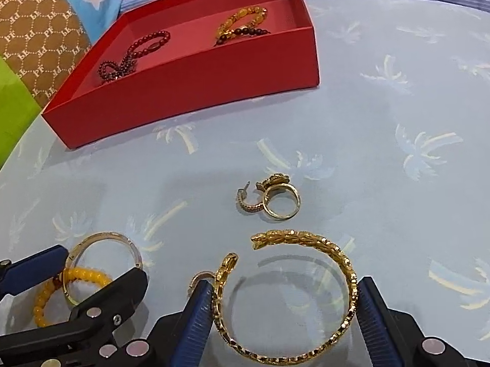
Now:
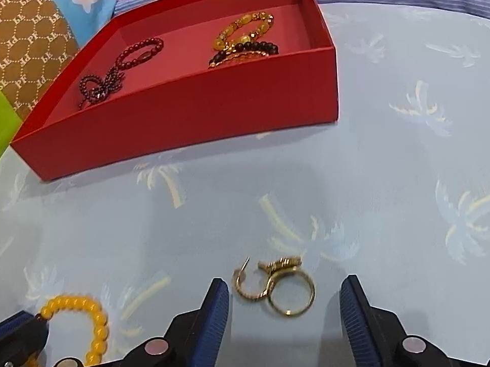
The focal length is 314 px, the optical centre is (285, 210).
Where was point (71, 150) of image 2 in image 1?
[99, 117]
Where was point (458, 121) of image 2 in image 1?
[418, 83]
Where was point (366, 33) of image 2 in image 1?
[346, 20]
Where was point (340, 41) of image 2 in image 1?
[322, 28]
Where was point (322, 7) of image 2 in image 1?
[307, 0]
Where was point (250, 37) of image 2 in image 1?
[247, 26]
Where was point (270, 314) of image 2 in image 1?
[266, 219]
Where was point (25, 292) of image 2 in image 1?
[54, 236]
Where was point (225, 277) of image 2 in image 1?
[230, 197]
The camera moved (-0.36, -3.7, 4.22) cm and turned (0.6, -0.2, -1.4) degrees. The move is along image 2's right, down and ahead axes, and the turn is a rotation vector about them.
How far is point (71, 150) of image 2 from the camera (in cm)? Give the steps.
Same point in image 1: (99, 117)
Lens distortion: too large to triangulate
Depth by eye ≈ 18.1 cm
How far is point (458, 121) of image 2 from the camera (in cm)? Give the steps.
Same point in image 1: (418, 83)
Lens distortion: too large to triangulate
Depth by eye ≈ 17.1 cm
